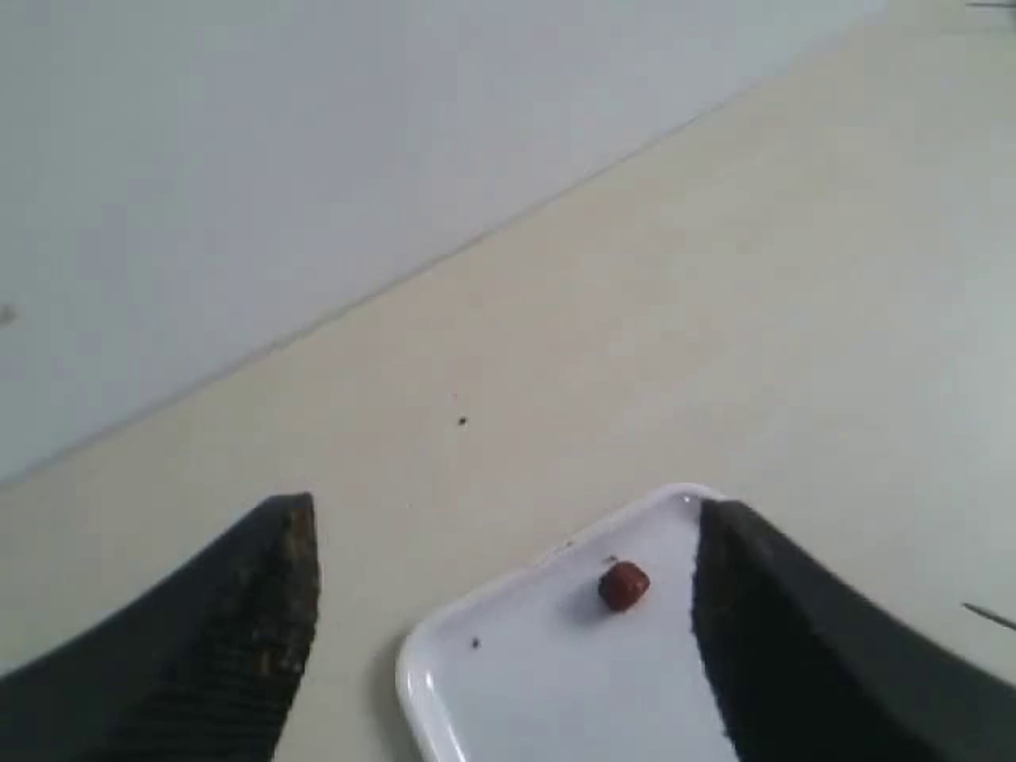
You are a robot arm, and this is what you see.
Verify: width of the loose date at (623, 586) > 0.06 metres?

Nope.

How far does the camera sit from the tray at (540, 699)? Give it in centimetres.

37.0 centimetres.

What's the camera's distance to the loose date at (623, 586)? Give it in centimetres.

37.8 centimetres.

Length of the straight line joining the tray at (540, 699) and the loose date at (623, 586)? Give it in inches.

2.6 inches.

